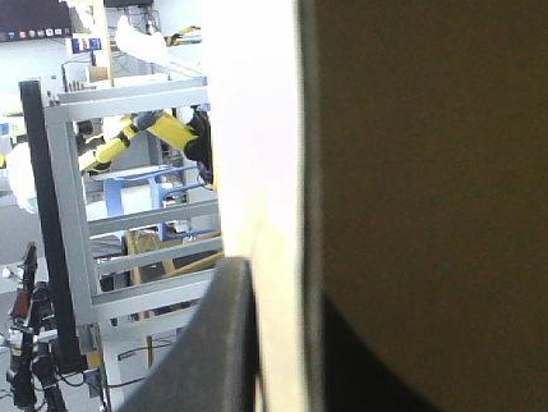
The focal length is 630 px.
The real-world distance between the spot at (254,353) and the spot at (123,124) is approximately 3.00m.
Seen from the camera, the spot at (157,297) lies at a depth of 1.69m.
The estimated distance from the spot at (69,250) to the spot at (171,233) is 1.40m.
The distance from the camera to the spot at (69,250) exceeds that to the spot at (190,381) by 1.44m.
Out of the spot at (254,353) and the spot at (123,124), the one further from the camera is the spot at (123,124).
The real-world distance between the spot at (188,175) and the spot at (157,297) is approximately 1.87m.
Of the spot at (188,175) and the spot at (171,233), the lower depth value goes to the spot at (171,233).
